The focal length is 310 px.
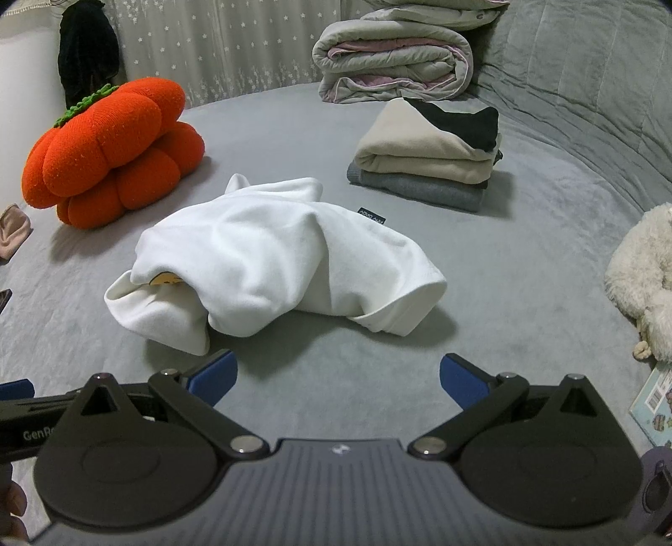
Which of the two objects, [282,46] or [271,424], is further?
[282,46]

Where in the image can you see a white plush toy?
[643,281]

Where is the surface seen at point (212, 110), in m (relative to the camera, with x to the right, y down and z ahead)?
(-0.512, -0.679, 1.061)

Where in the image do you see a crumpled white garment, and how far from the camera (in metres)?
(269,255), 0.238 metres

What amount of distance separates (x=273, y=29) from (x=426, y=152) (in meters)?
2.15

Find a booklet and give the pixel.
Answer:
(655, 403)

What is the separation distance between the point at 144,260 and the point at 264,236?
102 mm

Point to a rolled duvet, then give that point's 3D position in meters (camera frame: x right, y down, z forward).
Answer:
(395, 63), at (0.167, -0.650, 0.773)

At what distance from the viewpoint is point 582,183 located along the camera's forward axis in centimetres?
39.4

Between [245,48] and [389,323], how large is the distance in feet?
7.71

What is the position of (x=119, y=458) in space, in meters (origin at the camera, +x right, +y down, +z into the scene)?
(-0.042, 0.034, 0.041)

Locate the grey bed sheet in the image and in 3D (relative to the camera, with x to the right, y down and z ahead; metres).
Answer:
[524,294], at (0.181, 0.015, 0.269)

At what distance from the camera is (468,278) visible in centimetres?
29.4

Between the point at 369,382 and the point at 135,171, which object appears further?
the point at 135,171

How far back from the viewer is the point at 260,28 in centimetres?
163.2

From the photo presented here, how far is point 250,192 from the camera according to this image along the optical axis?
0.31 metres

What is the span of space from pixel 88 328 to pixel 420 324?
37.1 cm

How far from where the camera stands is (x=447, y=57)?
2.415 ft

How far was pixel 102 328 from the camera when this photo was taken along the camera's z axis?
0.930 feet

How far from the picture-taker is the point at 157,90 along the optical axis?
0.40 meters

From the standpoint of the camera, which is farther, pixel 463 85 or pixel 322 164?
pixel 463 85

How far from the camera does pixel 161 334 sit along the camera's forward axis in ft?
0.72

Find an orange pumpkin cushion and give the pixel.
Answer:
(109, 151)
